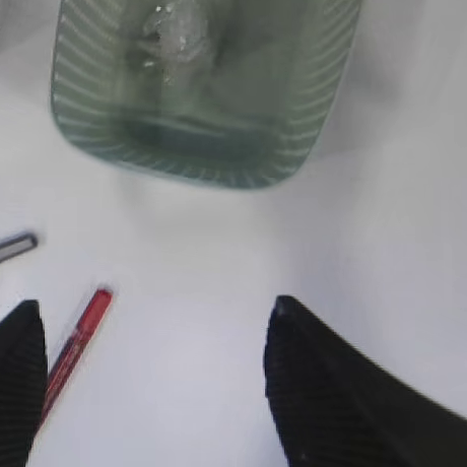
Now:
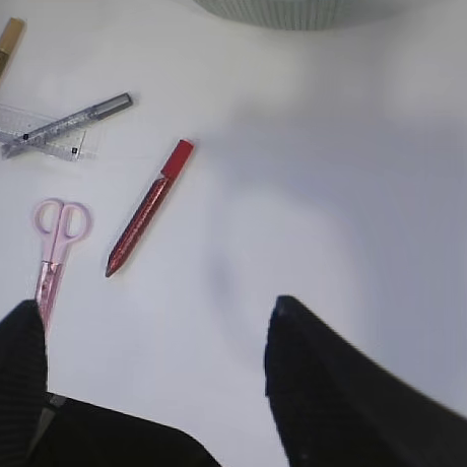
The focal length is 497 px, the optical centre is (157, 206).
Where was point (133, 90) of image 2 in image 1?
[36, 226]
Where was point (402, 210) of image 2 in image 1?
hidden
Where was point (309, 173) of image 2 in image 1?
[235, 326]
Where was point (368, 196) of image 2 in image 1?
hidden
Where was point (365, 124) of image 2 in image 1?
[291, 274]
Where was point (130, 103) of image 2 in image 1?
[34, 245]
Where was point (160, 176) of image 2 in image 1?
[76, 332]
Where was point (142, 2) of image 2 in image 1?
[38, 122]
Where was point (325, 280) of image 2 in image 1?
[257, 441]
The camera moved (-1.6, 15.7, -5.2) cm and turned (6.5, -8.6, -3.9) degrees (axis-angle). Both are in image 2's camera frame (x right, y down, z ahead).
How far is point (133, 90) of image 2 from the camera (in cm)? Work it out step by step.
In image 1: (36, 226)
Lens distortion: small
With the camera's turn undone = (36, 226) rotated by (-6.5, 8.6, 3.9) degrees = (109, 276)
Parallax in y = 276 - 90 = 186 px
Pixels from centre = 276 - 206 = 70 px
Depth = (focal length × move down - pixels from centre × move ahead) / parallax = (497 × 15.7 - 70 × (-5.2)) / 186 = (7802.9 - (-364)) / 186 = 8166.9 / 186 = 43.9 cm
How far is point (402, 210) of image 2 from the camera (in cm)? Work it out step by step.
In image 1: hidden, so can't triangulate
Estimated depth ≈ 36.4 cm
